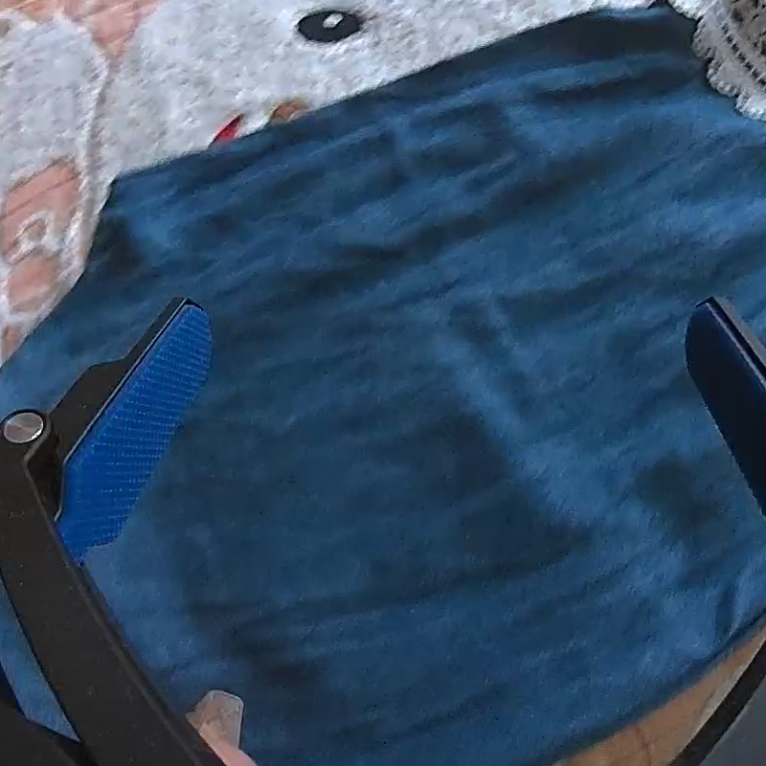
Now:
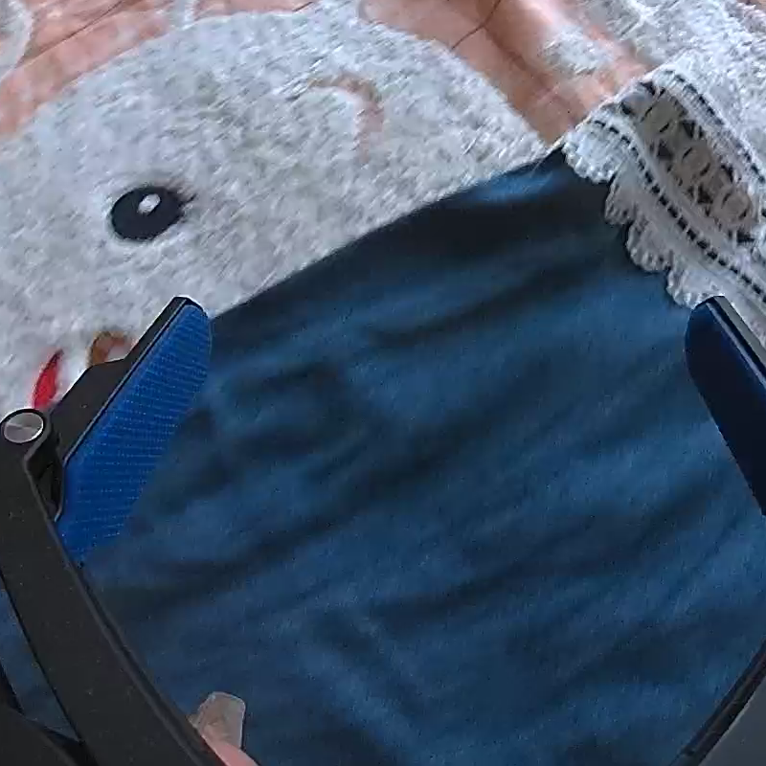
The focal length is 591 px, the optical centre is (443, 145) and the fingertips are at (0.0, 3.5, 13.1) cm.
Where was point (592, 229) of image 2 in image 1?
[683, 54]
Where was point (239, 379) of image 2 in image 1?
[417, 116]
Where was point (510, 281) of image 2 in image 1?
[626, 72]
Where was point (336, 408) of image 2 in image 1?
[496, 134]
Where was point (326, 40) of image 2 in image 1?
out of view
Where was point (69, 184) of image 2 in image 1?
[260, 3]
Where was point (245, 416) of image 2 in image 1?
[422, 137]
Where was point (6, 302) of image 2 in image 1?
[191, 81]
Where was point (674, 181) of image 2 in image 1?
[744, 37]
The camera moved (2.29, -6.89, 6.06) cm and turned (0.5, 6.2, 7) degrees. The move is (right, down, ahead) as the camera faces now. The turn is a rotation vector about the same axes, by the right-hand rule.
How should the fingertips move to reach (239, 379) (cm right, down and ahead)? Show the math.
Match in image 1: (417, 116)
Lens distortion: too large to triangulate
Estimated depth ~ 14.1 cm
Right of the camera ~ -5.4 cm
Down from the camera ~ 6.2 cm
Offset = (right, down, depth) - fingertips = (-5.4, 6.2, 14.1) - (0.0, 3.5, 13.1) = (-5.4, 2.7, 1.0) cm
Would closing now pinch that exact spot? no
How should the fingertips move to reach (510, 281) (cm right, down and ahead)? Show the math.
Match in image 1: (626, 72)
Lens distortion: small
Corrected for the turn = (626, 72) rotated by (-0.5, -6.2, -7) degrees = (548, 62)
Parallax in y = 62 - 281 = -219 px
Pixels from centre = 62 - 145 = -83 px
Depth = (focal length * move down - pixels from centre * move ahead) / parallax = (591 * (-6.89) - (-83) * 6.06) / (-219) = (-4071.99 - (-502.98)) / (-219) = -3569.01 / (-219) = 16.3 cm
Right of the camera = (x - centre x) * depth / focal length = (510 - 443) * 16.3 / 591 = 1.8 cm
Down from the camera = (y - centre y) * depth / focal length = (281 - 145) * 16.3 / 591 = 3.8 cm
Offset = (right, down, depth) - fingertips = (1.8, 3.8, 16.3) - (0.0, 3.5, 13.1) = (1.8, 0.3, 3.2) cm
Would closing now pinch that exact spot? no
